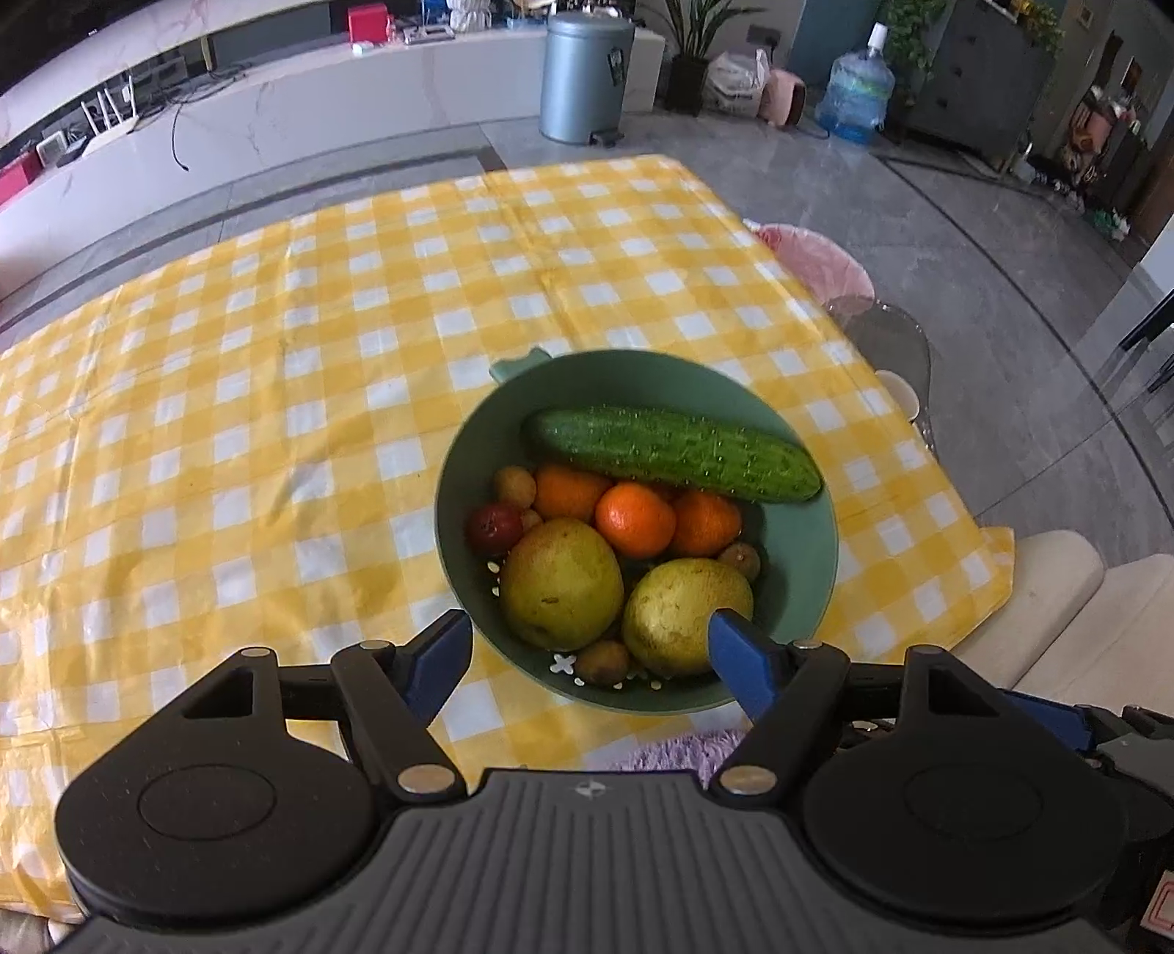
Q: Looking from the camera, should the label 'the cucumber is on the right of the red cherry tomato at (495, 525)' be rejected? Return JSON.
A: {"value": "no"}
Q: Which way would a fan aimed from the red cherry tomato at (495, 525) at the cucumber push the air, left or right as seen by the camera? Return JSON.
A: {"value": "right"}
